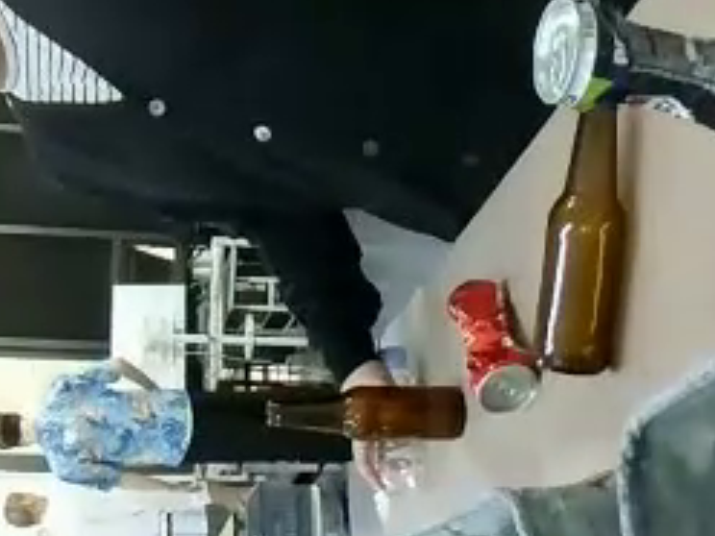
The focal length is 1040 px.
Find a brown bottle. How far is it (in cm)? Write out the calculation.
Location: (586, 229)
Edges: (546, 236), (623, 244)
Size in pixels = √((623 - 546)² + (244 - 236)²) = 77 px
Real size ≈ 5.3 cm
Depth = focal length · real size / size in pixels = 1040 · 5.3 / 77 = 71.6 cm
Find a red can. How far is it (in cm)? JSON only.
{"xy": [503, 373], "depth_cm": 83.1}
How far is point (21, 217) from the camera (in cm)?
505.6
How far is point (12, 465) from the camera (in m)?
5.03
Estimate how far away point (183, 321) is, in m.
5.41
